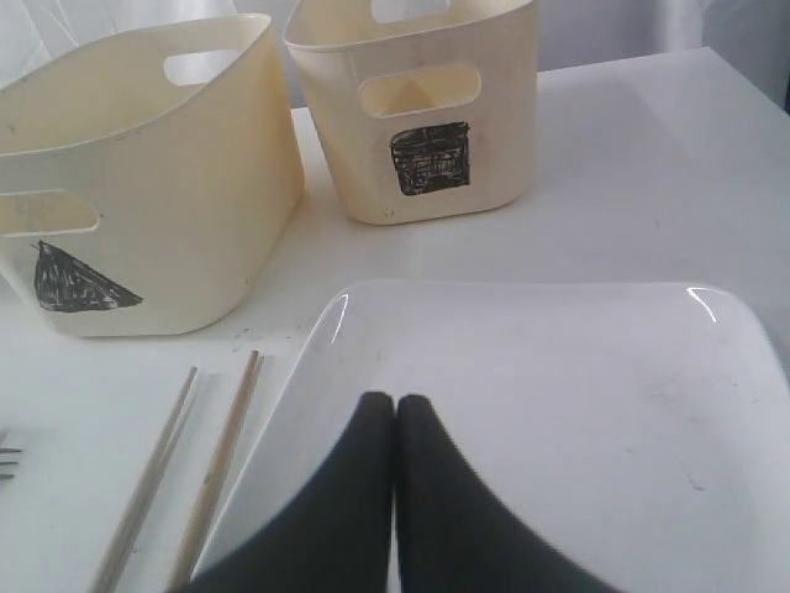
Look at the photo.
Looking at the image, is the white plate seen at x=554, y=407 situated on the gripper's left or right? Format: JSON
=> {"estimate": "right"}
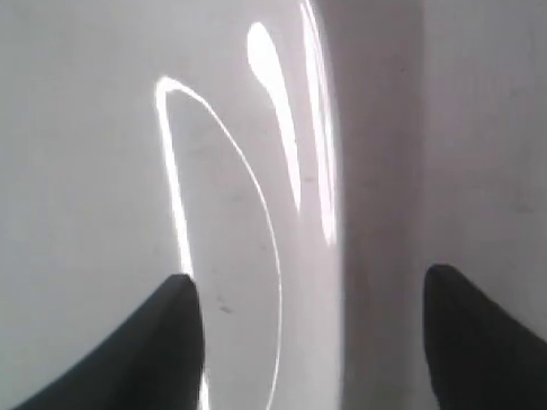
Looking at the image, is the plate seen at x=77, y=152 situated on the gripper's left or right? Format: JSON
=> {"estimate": "left"}
